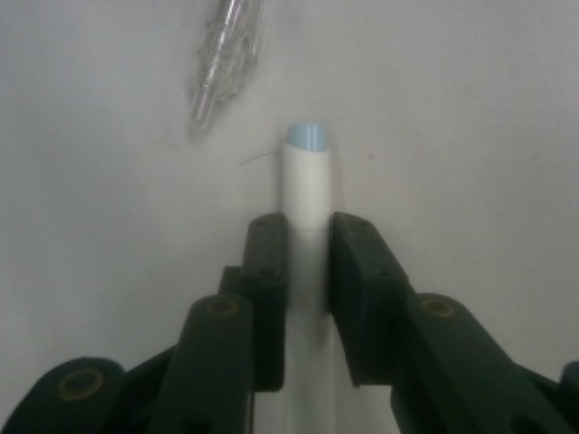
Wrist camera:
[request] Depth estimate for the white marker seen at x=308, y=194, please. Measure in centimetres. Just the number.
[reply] 8.9
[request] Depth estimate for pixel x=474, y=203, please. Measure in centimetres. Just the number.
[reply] 11.6
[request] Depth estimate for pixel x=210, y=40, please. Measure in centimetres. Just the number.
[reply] 10.8
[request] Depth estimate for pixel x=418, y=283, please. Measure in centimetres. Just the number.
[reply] 11.4
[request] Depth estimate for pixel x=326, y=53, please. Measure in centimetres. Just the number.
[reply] 11.6
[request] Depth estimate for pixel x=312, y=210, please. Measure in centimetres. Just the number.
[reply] 8.8
